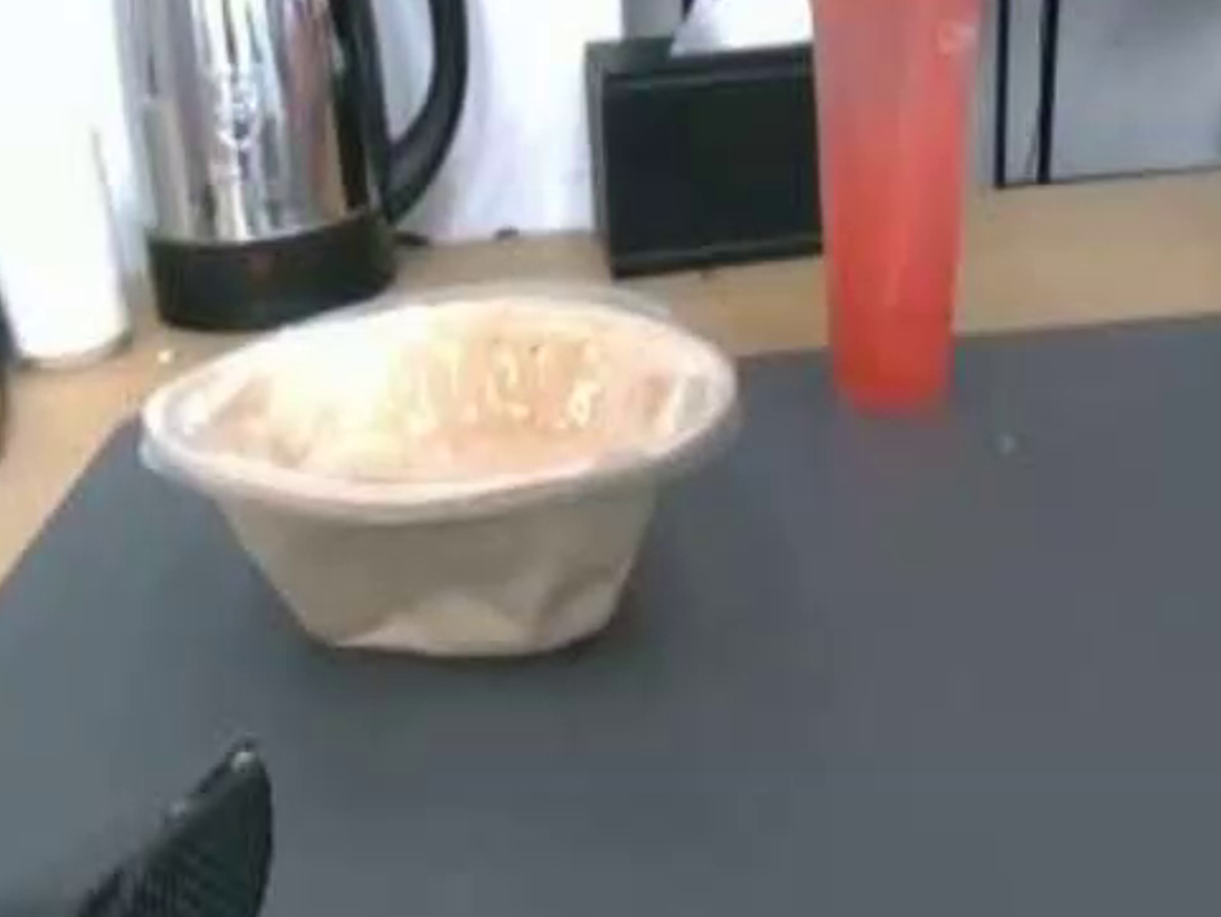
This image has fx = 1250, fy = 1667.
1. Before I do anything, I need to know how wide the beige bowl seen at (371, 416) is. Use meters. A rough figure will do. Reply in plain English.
The width across the beige bowl seen at (371, 416) works out to 0.16 m.
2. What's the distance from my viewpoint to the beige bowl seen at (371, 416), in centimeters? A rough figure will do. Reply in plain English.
From the lens, the beige bowl seen at (371, 416) is about 50 cm away.
